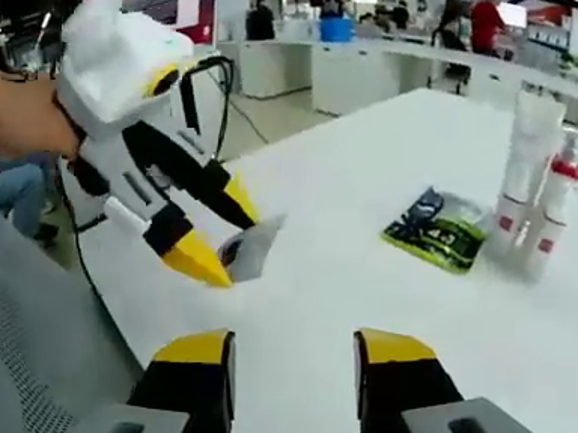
Prompt: Say the depth of point (247, 20). Write numbers in words.
Response: three hundred twenty-five centimetres

Prompt: camera to point (387, 307) distance pls
Write numbers in words.
Response: twenty-nine centimetres

Prompt: Give me the difference in range between point (255, 102) and point (489, 223), the first being farther. Write numbers in words.
Response: three hundred nineteen centimetres

Prompt: What's the range from the camera to point (155, 345)? Write numbers in words.
Response: twenty-six centimetres

Prompt: When you look at this picture and think about how far things are from the camera, which would you say is nearer, point (386, 167) or point (148, 105)?
Response: point (148, 105)

Prompt: I need the actual distance from point (155, 345) to point (386, 167), not the on-screen one. Write numbers in words.
Response: forty-six centimetres

